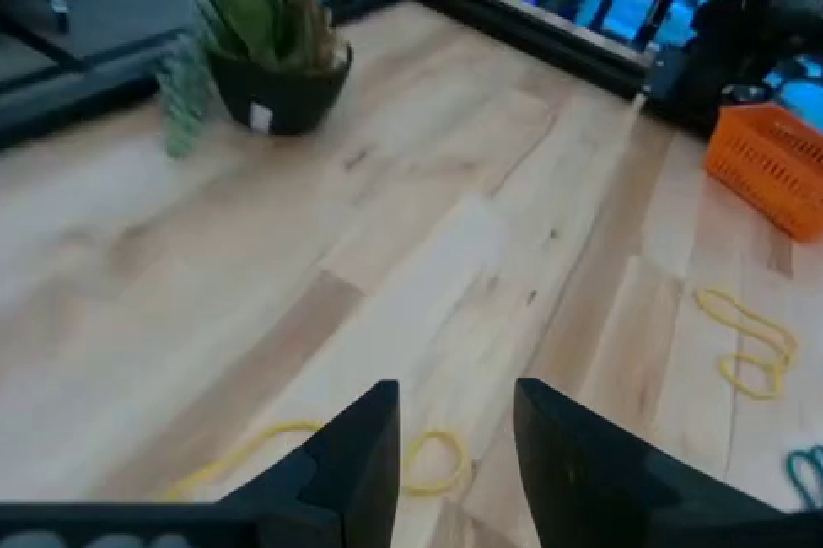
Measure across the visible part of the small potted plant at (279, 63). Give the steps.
Physical size ≈ 13.2 cm
Edge pixels: (161, 75), (351, 56)
Size in pixels = √((351 - 161)² + (75 - 56)²) = 191 px
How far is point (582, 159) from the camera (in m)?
0.503
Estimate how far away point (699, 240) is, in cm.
45.8
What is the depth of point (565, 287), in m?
0.370
